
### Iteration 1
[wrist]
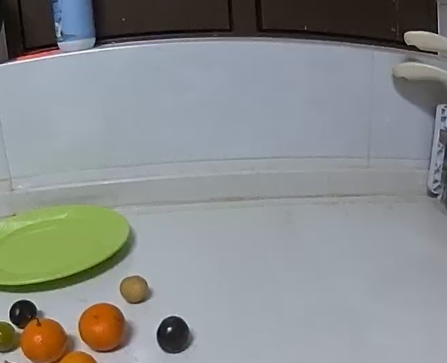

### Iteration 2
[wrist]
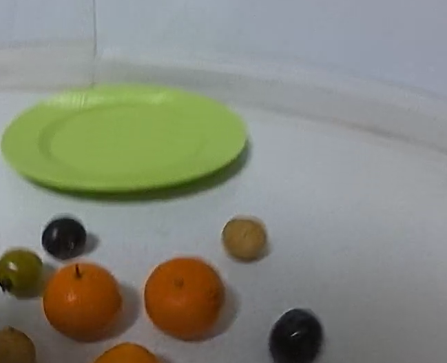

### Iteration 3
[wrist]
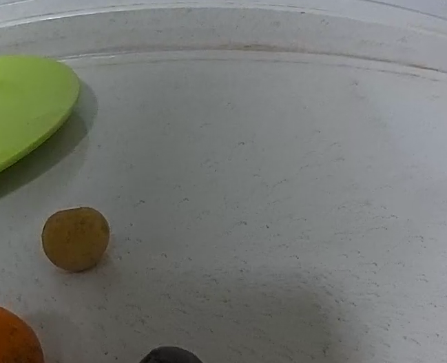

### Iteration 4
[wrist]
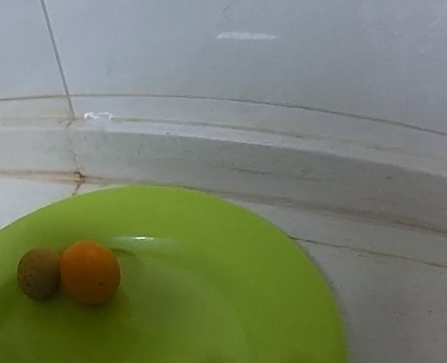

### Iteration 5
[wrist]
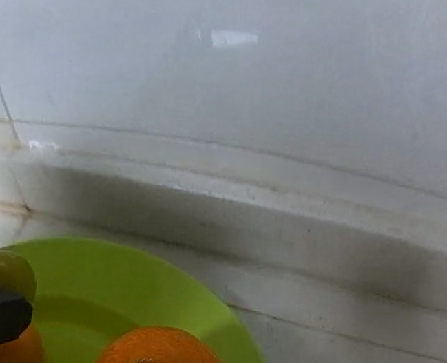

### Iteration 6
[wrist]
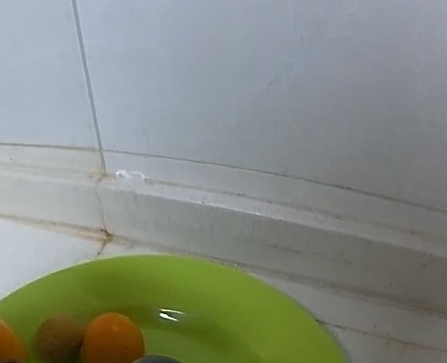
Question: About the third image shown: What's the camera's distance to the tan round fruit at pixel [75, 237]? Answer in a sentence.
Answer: It's 158 mm away.

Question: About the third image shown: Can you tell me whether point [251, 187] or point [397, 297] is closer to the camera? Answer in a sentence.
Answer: That would be point [397, 297].

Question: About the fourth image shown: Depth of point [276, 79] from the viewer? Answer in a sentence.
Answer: I'd estimate 239 mm.

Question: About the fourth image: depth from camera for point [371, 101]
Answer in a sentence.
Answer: I'd estimate 232 mm.

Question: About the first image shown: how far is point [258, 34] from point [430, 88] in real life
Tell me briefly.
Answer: Just about 308 mm.

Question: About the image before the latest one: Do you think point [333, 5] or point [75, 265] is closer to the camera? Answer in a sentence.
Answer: Point [333, 5] is closest.

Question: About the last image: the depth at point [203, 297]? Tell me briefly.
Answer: Approximately 225 mm.

